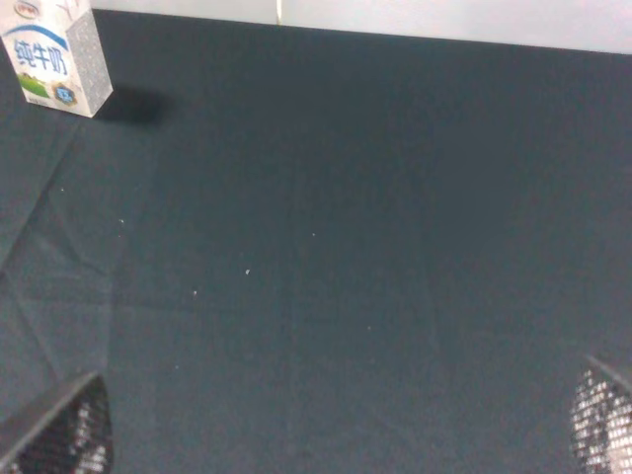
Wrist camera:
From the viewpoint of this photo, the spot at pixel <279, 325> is four hundred one millimetres away.
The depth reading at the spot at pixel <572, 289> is four hundred twenty-six millimetres.
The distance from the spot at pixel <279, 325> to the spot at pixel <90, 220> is one hundred seventy-two millimetres.
